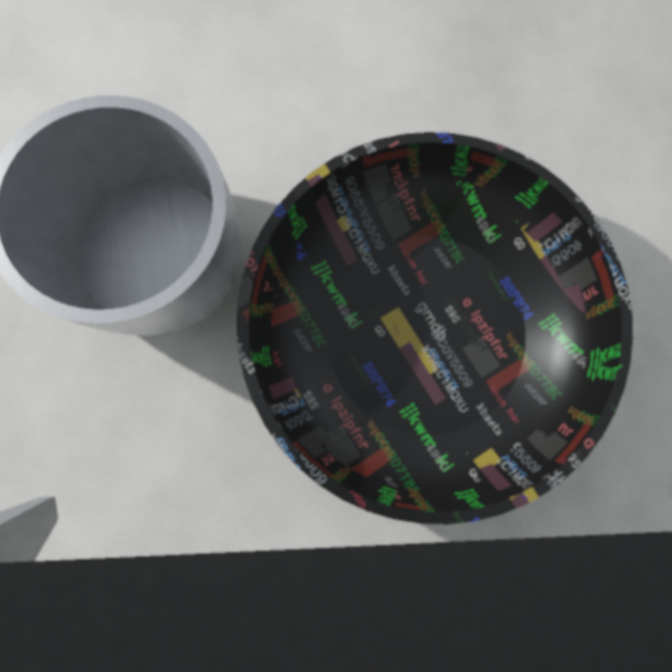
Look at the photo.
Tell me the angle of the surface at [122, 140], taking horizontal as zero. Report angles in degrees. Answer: 87 degrees
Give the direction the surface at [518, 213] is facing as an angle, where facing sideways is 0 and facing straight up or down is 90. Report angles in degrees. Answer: 42 degrees
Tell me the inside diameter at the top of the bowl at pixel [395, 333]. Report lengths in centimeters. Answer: 11.5 cm
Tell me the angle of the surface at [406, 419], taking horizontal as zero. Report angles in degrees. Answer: 0 degrees
